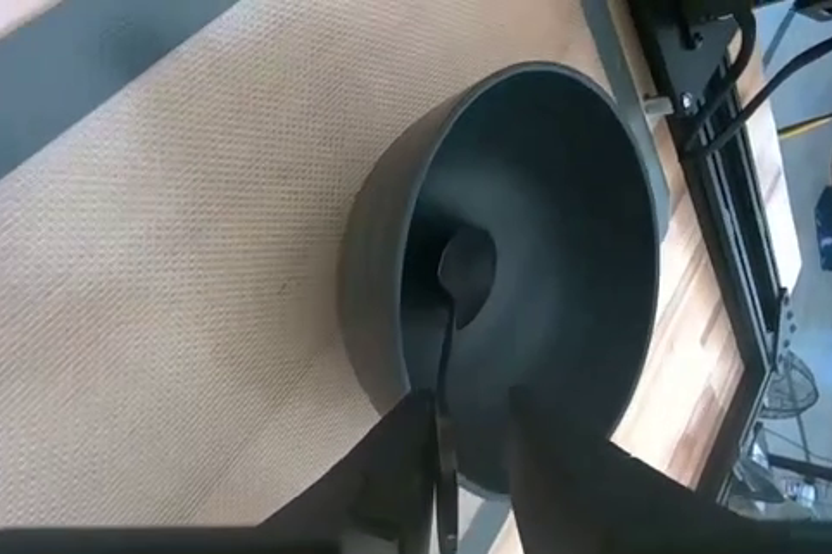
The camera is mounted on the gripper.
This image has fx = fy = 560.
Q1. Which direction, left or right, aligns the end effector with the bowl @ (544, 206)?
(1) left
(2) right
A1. 2

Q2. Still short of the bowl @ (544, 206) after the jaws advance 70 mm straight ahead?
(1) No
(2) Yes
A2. 2

